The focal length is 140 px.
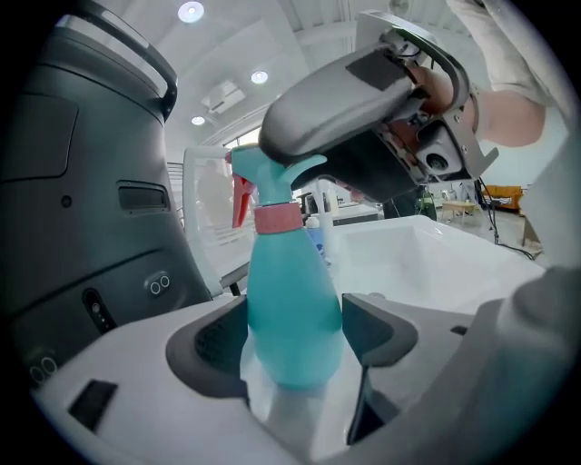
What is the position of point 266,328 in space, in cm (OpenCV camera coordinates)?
(-1.5, 5.6, 6.9)

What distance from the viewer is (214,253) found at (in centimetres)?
47.9

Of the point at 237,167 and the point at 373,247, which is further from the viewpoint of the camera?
the point at 373,247

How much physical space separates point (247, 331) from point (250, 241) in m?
0.593

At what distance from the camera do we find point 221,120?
170.95 inches

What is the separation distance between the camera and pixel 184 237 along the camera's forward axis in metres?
0.299

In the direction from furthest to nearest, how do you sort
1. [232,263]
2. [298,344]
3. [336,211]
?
[336,211]
[232,263]
[298,344]

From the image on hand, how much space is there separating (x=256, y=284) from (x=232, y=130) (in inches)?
270.51

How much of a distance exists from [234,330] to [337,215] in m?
1.106

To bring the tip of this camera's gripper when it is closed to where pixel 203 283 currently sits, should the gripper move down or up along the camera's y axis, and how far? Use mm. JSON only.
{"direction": "down", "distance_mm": 96}

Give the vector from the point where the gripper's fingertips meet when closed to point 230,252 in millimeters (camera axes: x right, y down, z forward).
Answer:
(-262, 36, 420)

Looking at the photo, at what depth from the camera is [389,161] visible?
98 millimetres

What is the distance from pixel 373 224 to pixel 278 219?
0.542m

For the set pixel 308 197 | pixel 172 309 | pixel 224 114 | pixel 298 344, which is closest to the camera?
pixel 298 344

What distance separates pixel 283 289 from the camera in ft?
0.222

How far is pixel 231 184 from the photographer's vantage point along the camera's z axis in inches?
21.17

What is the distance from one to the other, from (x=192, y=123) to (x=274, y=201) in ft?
23.124

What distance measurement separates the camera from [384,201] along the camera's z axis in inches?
4.35

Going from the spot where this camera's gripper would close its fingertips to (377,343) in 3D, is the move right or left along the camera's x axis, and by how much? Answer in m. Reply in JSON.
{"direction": "right", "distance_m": 0.034}

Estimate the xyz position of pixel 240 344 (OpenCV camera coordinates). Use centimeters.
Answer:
(-3.3, 7.2, 7.0)

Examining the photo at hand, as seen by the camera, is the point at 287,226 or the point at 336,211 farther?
the point at 336,211

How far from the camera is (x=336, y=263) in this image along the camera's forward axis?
31.1cm

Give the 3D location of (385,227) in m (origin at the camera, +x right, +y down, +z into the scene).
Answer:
(0.356, -0.014, 0.465)

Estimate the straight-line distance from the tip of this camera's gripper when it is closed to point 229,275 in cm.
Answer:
45.6

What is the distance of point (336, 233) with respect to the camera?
54.1cm

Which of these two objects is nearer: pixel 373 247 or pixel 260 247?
pixel 260 247

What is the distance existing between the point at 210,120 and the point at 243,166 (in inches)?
262.75
